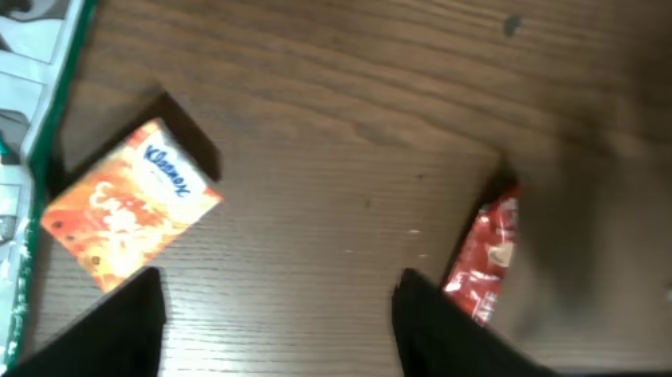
1. What does the packet at (140, 199) measure across? Report lengths in inches. Number only.
2.8
